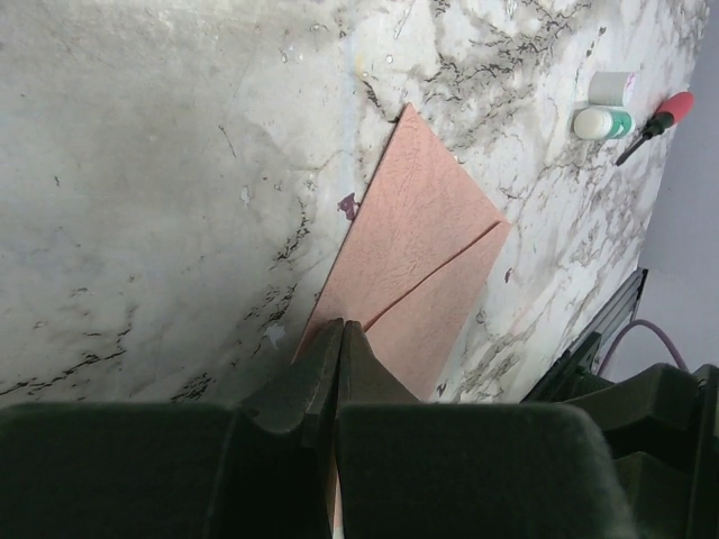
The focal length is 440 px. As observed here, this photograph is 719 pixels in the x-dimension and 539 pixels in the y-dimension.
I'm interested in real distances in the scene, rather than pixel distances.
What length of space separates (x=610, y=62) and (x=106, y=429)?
352 mm

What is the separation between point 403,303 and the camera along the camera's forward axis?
0.592 ft

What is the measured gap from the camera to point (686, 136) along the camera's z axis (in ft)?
1.848

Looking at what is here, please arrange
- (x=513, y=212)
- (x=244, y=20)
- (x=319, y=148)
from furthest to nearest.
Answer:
(x=513, y=212), (x=319, y=148), (x=244, y=20)

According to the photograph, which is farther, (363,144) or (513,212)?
(513,212)

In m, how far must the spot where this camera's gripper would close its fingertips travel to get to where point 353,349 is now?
0.037

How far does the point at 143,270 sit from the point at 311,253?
0.165 feet

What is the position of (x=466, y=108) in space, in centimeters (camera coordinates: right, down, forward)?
(4.2, -6.7, 17.7)

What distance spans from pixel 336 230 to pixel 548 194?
188mm

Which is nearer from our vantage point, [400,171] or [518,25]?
[400,171]

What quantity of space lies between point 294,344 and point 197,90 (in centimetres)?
7.9

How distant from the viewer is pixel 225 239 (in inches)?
4.38

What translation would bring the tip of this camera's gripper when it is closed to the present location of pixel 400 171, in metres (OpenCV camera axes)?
(0.020, -0.055, 0.005)

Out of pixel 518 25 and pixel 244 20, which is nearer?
pixel 244 20

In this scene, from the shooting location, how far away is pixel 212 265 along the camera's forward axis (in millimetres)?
111

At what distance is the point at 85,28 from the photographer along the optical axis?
77mm

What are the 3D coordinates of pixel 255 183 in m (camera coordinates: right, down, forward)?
(-0.028, -0.023, 0.113)

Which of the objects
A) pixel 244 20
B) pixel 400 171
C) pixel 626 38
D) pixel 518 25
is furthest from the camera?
pixel 626 38

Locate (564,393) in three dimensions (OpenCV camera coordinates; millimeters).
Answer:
(205, 121, 447)

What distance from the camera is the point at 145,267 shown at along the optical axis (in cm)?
9.8

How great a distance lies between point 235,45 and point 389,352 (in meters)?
0.125

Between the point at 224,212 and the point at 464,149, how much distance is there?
114 millimetres

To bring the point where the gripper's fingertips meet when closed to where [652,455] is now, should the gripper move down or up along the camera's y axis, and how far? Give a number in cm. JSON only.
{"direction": "down", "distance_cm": 3.7}

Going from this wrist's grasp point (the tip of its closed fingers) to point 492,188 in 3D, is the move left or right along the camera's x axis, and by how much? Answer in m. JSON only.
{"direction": "right", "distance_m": 0.070}

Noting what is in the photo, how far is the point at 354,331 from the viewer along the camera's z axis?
0.423ft

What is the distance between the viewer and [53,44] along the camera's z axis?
0.245 feet

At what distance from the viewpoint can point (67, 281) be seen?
87 mm
